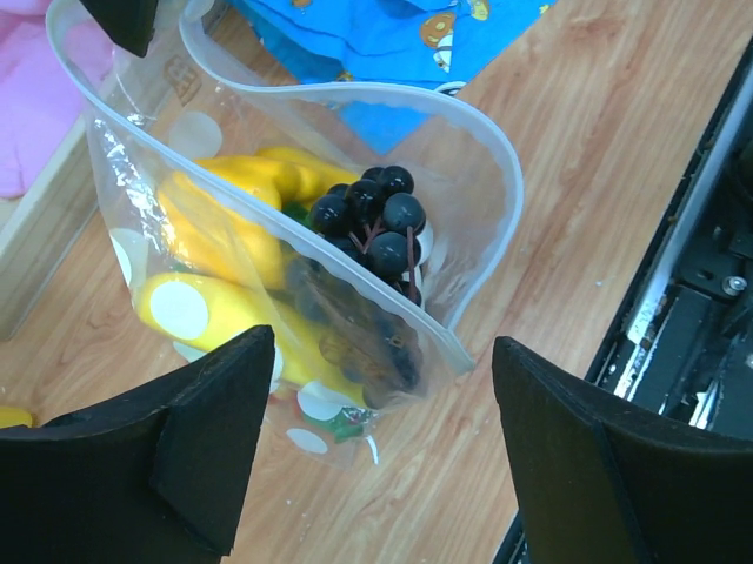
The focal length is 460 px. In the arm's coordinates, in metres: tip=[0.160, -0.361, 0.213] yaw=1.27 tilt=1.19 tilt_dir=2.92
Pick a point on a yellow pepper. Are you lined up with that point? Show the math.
Yellow pepper: pixel (224, 217)
Going straight down, the gripper lands at: (433, 395)
Offset right in the picture ~ -0.078 m
Offset up in the picture ~ 0.062 m
Picture right, in the arm's axes = (cos(yaw), sin(yaw)) = (cos(1.27), sin(1.27)) = (0.296, 0.955)
Picture up, in the arm's axes = (-sin(yaw), cos(yaw)) = (-0.955, 0.296)
Move = offset right * picture right + offset up * picture up = -0.078 * (0.296, 0.955) + 0.062 * (-0.955, 0.296) = (-0.082, -0.056) m
New position = tip + move = (0.160, -0.361) + (-0.082, -0.056) = (0.078, -0.417) m
Length of the move = sqrt((-0.082)**2 + (-0.056)**2) = 0.099 m
Lined up (within 0.02 m)? 0.099 >= 0.02, so no
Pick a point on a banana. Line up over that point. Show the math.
Banana: pixel (194, 311)
Going straight down, the gripper lands at: (433, 395)
Offset right in the picture ~ -0.097 m
Offset up in the picture ~ 0.023 m
Picture right, in the arm's axes = (cos(yaw), sin(yaw)) = (cos(1.27), sin(1.27)) = (0.296, 0.955)
Picture up, in the arm's axes = (-sin(yaw), cos(yaw)) = (-0.955, 0.296)
Move = offset right * picture right + offset up * picture up = -0.097 * (0.296, 0.955) + 0.023 * (-0.955, 0.296) = (-0.051, -0.086) m
New position = tip + move = (0.160, -0.361) + (-0.051, -0.086) = (0.109, -0.447) m
Length of the move = sqrt((-0.051)**2 + (-0.086)**2) = 0.100 m
Lined up before the move (within 0.02 m)? 0.100 >= 0.02, so no
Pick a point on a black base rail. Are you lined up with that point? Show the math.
Black base rail: pixel (706, 294)
Going straight down, the gripper lands at: (433, 395)
Offset right in the picture ~ 0.191 m
Offset up in the picture ~ 0.070 m
Picture right, in the arm's axes = (cos(yaw), sin(yaw)) = (cos(1.27), sin(1.27)) = (0.296, 0.955)
Picture up, in the arm's axes = (-sin(yaw), cos(yaw)) = (-0.955, 0.296)
Move = offset right * picture right + offset up * picture up = 0.191 * (0.296, 0.955) + 0.070 * (-0.955, 0.296) = (-0.010, 0.203) m
New position = tip + move = (0.160, -0.361) + (-0.010, 0.203) = (0.150, -0.158) m
Length of the move = sqrt((-0.010)**2 + 0.203**2) = 0.203 m
Lined up (within 0.02 m)? 0.203 >= 0.02, so no
